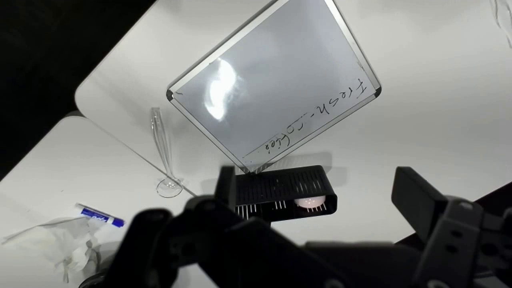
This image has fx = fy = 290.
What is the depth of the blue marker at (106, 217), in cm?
70.0
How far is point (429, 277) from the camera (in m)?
0.072
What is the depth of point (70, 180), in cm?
68.8
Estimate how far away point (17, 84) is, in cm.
139.3
